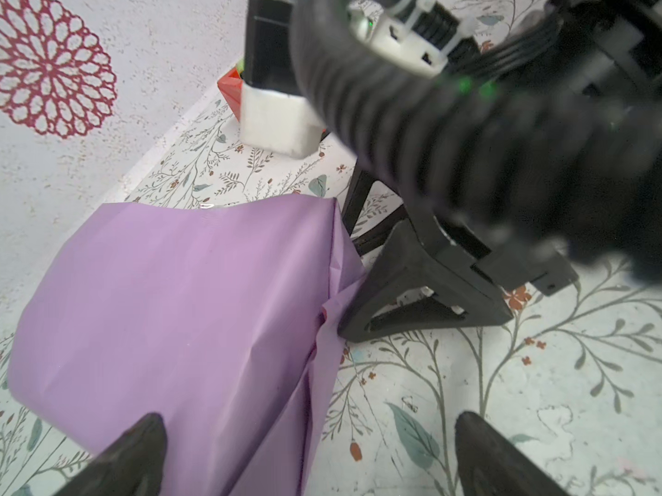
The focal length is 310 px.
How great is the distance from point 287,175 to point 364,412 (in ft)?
0.762

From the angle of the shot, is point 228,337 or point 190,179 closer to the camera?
point 228,337

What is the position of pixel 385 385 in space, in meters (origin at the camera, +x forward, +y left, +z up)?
(0.174, -0.029, -0.071)

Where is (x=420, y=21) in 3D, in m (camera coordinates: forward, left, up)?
(0.104, -0.029, 0.069)

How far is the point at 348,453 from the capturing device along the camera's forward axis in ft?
0.529

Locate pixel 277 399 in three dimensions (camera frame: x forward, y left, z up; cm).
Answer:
(13.2, 2.3, -6.1)

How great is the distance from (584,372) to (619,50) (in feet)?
0.395

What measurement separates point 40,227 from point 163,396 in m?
0.467

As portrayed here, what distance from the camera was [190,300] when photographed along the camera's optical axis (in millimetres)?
156

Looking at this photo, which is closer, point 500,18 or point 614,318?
point 614,318

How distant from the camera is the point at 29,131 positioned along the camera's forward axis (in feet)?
1.340

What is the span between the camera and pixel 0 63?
1.237 feet

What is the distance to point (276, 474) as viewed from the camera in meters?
0.129

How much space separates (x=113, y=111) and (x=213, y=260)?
0.482 m

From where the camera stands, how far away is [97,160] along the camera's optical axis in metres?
0.477

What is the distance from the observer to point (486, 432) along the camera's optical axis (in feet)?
0.285

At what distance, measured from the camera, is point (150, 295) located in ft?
0.556

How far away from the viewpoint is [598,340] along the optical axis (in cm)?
15.0

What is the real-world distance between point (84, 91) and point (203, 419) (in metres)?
0.544

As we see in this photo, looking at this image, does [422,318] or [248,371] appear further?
[422,318]

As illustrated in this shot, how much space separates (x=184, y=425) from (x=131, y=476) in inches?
2.18

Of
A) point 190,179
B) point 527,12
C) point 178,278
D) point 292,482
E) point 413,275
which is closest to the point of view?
point 413,275

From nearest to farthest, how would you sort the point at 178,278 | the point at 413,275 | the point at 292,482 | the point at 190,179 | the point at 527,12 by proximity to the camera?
the point at 413,275, the point at 292,482, the point at 178,278, the point at 527,12, the point at 190,179
